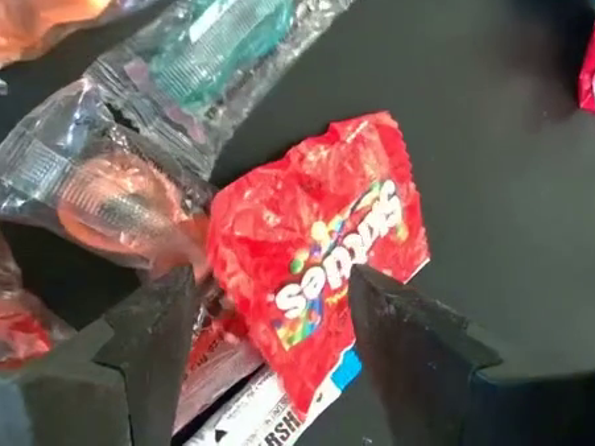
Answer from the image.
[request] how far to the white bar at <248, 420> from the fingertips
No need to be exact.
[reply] Roughly 2 in.
